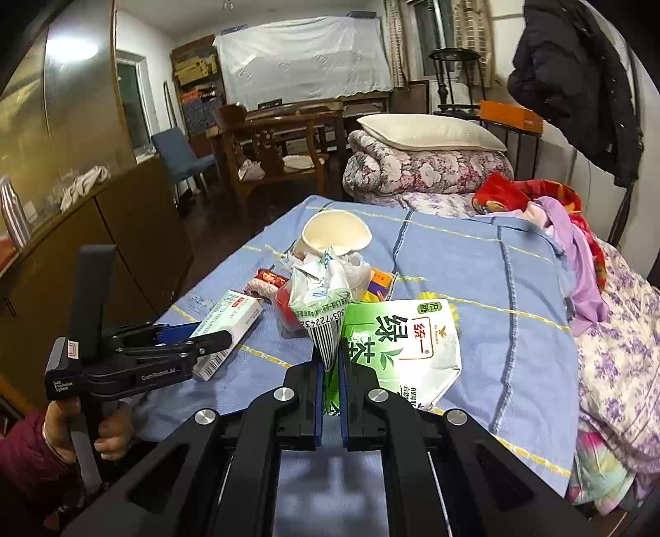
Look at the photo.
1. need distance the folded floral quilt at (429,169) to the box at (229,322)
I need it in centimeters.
roughly 96.2 cm
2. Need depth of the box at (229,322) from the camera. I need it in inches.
The box at (229,322) sits about 9.4 in away.
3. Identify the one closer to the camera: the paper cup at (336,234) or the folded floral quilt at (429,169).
The paper cup sits closer.
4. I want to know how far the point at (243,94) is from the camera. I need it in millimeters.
I'd estimate 2192 mm.
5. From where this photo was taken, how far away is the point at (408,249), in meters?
Somewhere near 0.339 m.
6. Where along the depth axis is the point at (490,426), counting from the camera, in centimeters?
14.5 cm from the camera.
